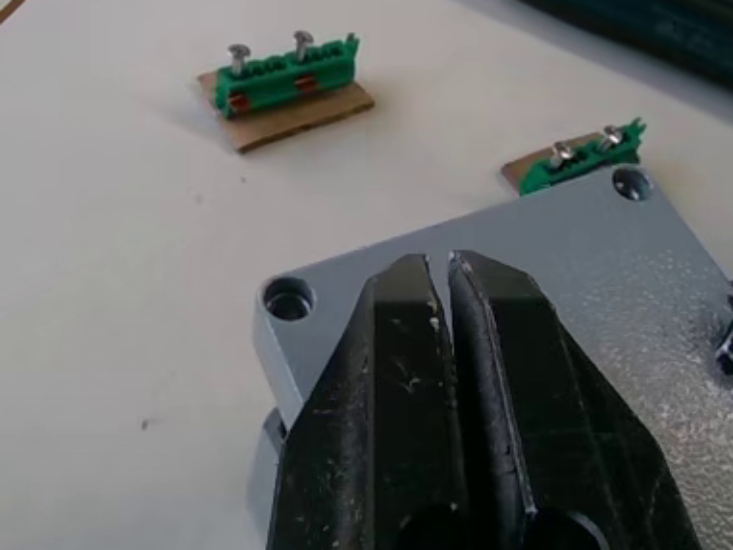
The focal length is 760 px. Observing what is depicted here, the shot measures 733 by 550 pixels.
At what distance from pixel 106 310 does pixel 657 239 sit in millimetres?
130

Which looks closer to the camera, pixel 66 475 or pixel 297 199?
pixel 66 475

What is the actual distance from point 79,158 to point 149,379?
0.07 metres

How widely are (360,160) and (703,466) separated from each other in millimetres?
148

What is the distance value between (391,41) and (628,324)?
17.1 centimetres

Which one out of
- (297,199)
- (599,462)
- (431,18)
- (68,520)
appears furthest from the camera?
(431,18)

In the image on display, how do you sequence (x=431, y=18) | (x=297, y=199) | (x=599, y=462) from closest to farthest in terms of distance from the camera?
1. (x=599, y=462)
2. (x=297, y=199)
3. (x=431, y=18)

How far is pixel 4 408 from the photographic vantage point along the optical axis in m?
0.17

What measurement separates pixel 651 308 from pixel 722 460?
2.6 centimetres

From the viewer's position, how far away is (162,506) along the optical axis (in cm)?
17.0

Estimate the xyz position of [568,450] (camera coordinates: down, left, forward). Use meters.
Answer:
(0.015, -0.017, 0.064)

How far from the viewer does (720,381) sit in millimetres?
121

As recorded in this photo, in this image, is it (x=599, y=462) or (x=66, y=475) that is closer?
(x=599, y=462)

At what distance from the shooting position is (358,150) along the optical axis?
0.778ft

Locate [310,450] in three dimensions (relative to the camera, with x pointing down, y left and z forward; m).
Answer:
(0.015, 0.005, 0.066)

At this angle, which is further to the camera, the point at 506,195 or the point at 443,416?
the point at 506,195

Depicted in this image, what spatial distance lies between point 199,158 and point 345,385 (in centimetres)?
16.3

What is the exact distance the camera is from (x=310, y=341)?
11.3 centimetres

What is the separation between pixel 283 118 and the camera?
23.2 centimetres

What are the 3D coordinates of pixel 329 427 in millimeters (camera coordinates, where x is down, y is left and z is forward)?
(13, 3, 68)

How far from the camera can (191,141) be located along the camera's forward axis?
223 millimetres

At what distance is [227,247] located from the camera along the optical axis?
0.21m

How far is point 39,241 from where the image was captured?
195 millimetres
